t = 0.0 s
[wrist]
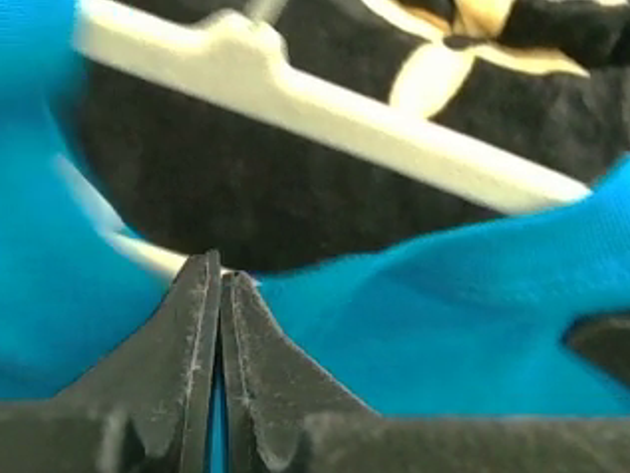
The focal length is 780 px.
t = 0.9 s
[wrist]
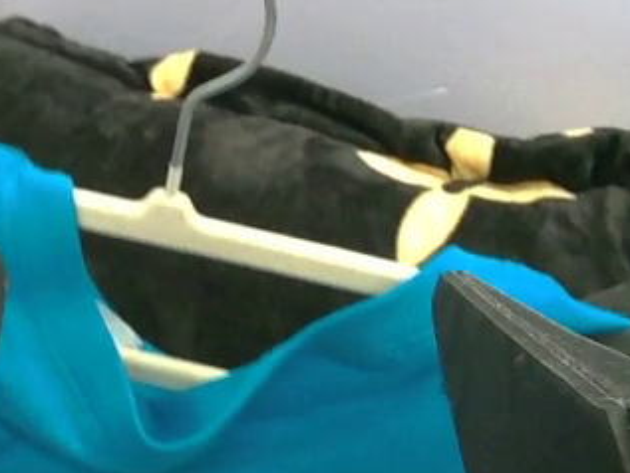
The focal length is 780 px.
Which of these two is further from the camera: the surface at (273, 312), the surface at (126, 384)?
the surface at (273, 312)
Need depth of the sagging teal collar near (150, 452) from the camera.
About 9.3 inches.
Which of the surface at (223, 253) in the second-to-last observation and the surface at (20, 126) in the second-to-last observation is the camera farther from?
I think the surface at (223, 253) in the second-to-last observation.
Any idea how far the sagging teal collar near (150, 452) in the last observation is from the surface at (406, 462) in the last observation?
Looks like 3.1 inches.
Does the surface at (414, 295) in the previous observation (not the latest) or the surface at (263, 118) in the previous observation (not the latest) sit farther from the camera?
Looks like the surface at (414, 295) in the previous observation (not the latest).
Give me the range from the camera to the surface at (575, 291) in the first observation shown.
6.4 inches or so.
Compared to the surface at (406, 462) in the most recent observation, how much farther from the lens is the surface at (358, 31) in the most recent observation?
Estimated 14.6 inches.
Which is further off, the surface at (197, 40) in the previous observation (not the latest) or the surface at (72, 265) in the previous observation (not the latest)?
Farther: the surface at (72, 265) in the previous observation (not the latest)
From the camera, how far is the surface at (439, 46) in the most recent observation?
Roughly 23.8 inches from the viewpoint.
